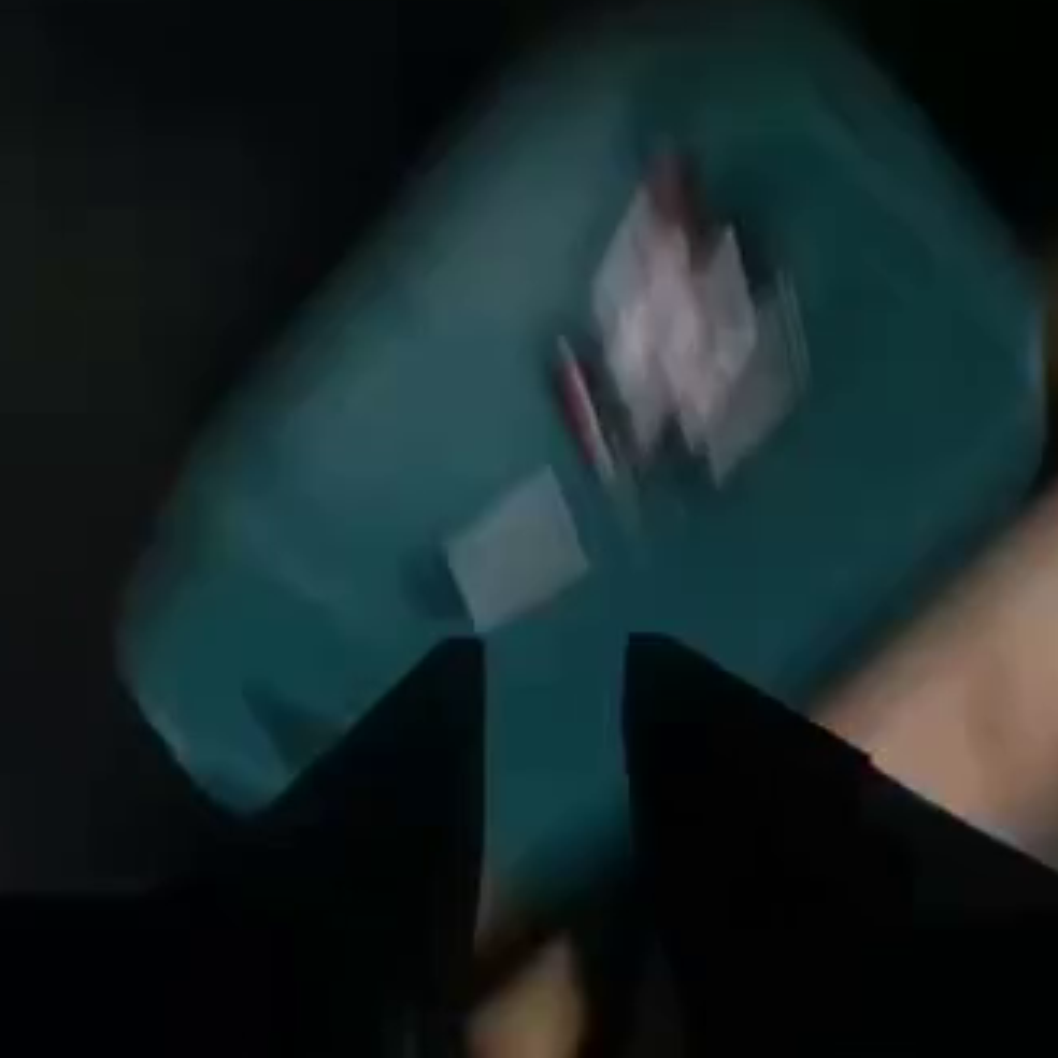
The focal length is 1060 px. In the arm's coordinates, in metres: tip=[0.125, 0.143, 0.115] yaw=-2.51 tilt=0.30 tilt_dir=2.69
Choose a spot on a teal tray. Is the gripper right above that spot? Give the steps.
Teal tray: at (611, 449)
Where the gripper would land: (431, 241)
Gap right in the picture ≈ 0.036 m
Gap up in the picture ≈ -0.045 m
Picture right, in the arm's axes = (cos(yaw), sin(yaw)) = (cos(-2.51), sin(-2.51)) = (-0.807, -0.590)
Picture up, in the arm's axes = (-sin(yaw), cos(yaw)) = (0.590, -0.807)
Move = gap right × picture right + gap up × picture up = 0.036 × (-0.807, -0.590) + (-0.045) × (0.590, -0.807) = (-0.056, 0.015) m
Goal = tip + move = (0.125, 0.143) + (-0.056, 0.015) = (0.069, 0.158) m
Distance to move = √((-0.056)² + 0.015²) = 0.058 m
Lined up (within 0.02 m)? 0.058 ≥ 0.02, so no
